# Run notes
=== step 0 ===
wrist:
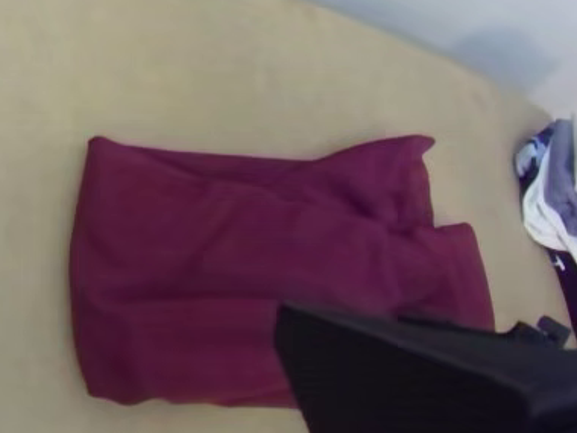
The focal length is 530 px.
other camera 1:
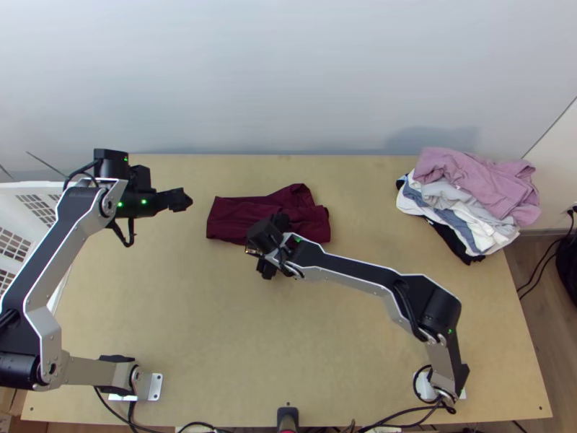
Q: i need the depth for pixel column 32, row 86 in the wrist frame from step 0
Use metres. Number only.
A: 0.270
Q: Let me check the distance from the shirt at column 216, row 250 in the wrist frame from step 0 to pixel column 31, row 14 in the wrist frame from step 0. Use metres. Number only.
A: 0.187
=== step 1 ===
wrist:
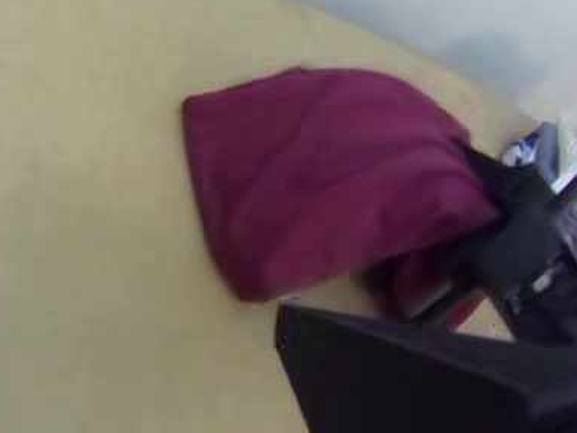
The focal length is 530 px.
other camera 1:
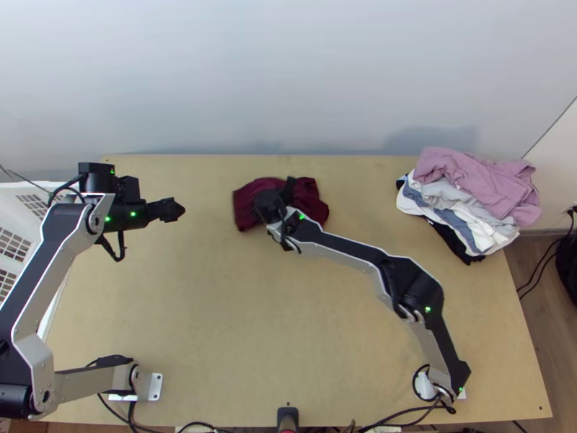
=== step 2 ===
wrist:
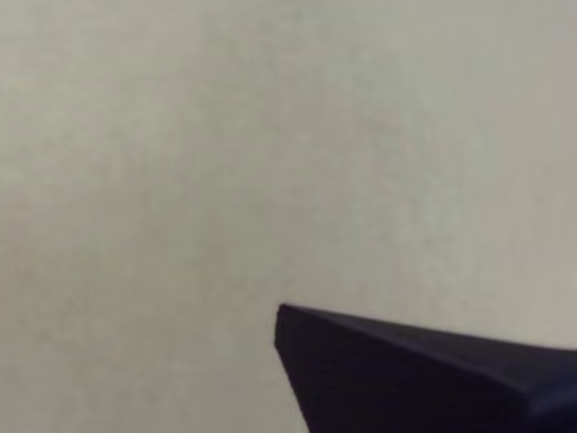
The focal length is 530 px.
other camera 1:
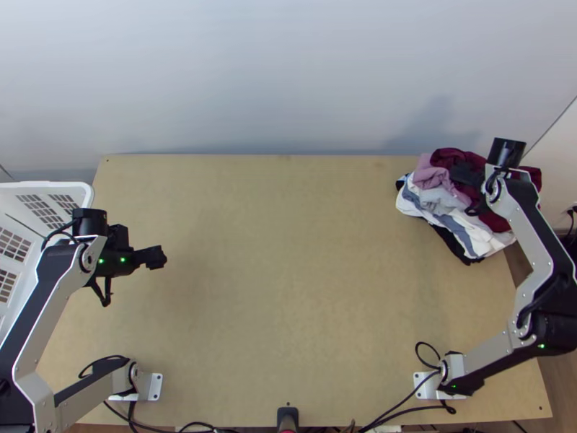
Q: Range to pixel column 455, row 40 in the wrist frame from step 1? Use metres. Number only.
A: 0.702
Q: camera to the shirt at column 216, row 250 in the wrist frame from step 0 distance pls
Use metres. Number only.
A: 0.289
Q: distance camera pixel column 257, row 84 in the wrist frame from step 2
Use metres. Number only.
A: 0.245
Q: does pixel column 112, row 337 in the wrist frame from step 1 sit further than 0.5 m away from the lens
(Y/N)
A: N
